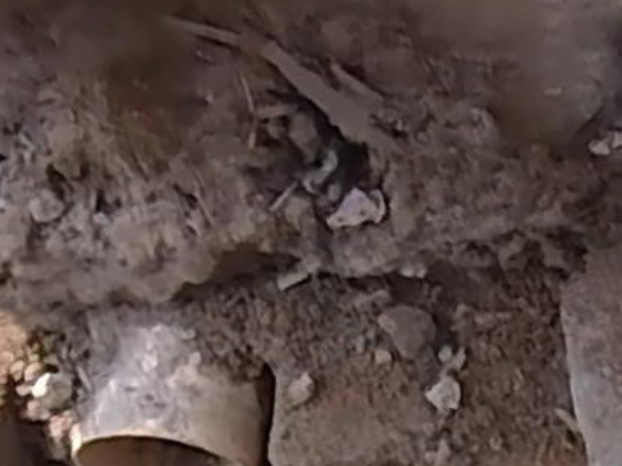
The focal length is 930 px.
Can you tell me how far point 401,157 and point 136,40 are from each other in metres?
0.169

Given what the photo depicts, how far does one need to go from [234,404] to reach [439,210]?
182 millimetres

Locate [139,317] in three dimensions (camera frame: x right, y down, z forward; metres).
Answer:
(-0.106, 0.052, 0.597)

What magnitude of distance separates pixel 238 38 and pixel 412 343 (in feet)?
0.663

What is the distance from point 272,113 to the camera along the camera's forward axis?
1.751 feet

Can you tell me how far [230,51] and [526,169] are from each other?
0.182 m

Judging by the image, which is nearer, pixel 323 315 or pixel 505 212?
pixel 505 212

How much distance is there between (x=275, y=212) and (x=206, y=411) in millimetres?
128

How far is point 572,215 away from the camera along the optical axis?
0.464m

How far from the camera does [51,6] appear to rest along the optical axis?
1.804ft

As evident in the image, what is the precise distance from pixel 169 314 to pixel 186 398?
56mm

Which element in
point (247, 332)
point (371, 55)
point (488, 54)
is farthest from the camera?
point (247, 332)

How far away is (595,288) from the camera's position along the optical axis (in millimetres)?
462

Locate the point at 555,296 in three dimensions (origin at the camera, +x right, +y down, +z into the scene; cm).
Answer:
(13.7, 3.5, 51.5)

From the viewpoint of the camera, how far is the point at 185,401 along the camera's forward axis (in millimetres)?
564

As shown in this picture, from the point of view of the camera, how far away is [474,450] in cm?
51.2

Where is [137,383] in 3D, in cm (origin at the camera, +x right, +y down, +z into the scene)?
(-10.2, 8.9, 57.4)

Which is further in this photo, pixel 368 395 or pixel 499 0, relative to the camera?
pixel 368 395

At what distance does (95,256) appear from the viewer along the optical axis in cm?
56.2

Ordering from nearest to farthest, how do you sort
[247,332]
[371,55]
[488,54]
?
[488,54]
[371,55]
[247,332]

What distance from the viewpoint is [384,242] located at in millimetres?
525

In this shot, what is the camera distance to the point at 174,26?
538 mm

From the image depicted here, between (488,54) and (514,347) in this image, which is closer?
(488,54)
